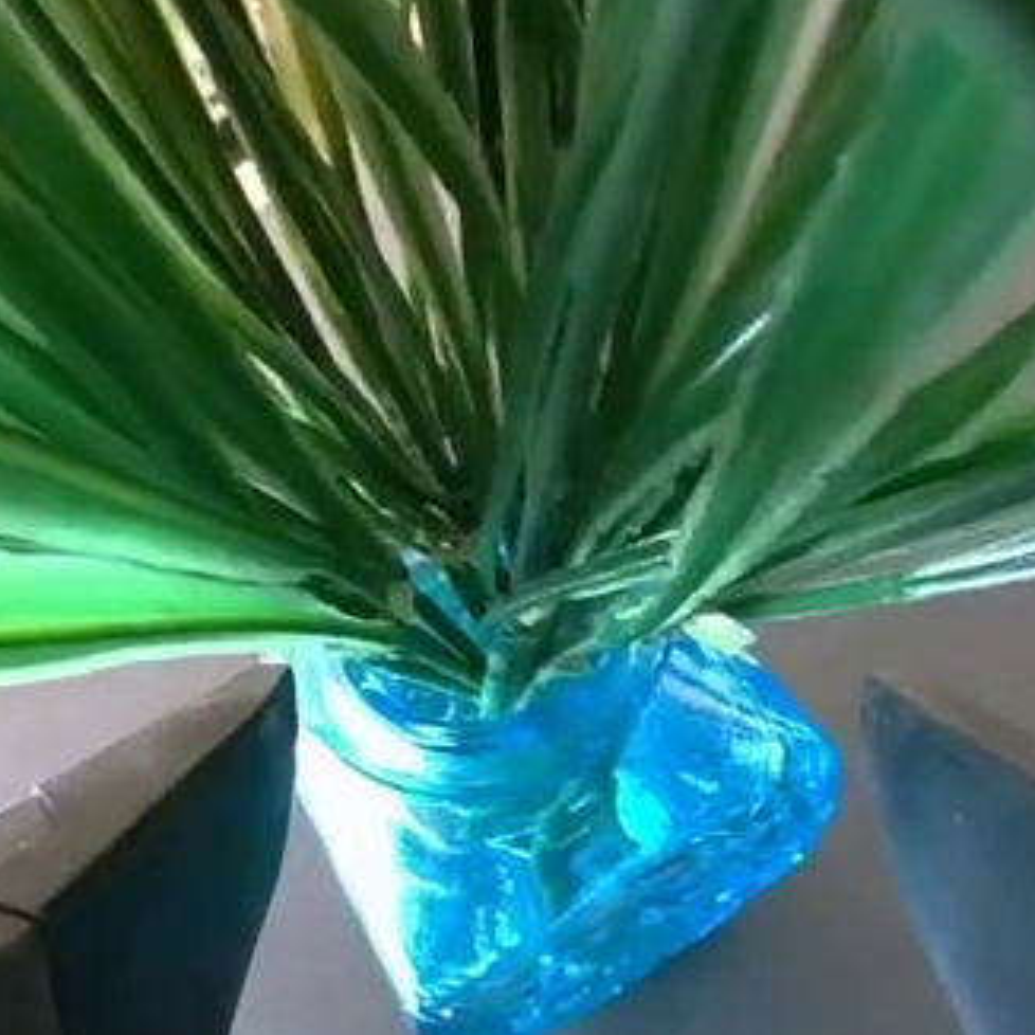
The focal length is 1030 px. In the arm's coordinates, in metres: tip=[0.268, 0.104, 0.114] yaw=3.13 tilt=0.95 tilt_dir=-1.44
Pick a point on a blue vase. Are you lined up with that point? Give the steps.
Blue vase: at (509, 915)
Spot straight below the gripper: (673, 968)
Gap right in the image ≈ -0.020 m
Gap up in the image ≈ -0.006 m (measured parallel to the ground, though from here the point appears above the landing spot)
Image right, in the arm's axes = (cos(yaw), sin(yaw)) = (cos(3.13), sin(3.13)) = (-1.000, 0.012)
Image up, in the arm's axes = (-sin(yaw), cos(yaw)) = (-0.012, -1.000)
Move = gap right · image right + gap up · image up = -0.020 · (-1.000, 0.012) + (-0.006) · (-0.012, -1.000) = (0.020, 0.006) m
New position = tip + move = (0.268, 0.104) + (0.020, 0.006) = (0.288, 0.110) m
Length of the move = √(0.020² + 0.006²) = 0.021 m
Lined up (within 0.02 m)? 0.021 ≥ 0.02, so no
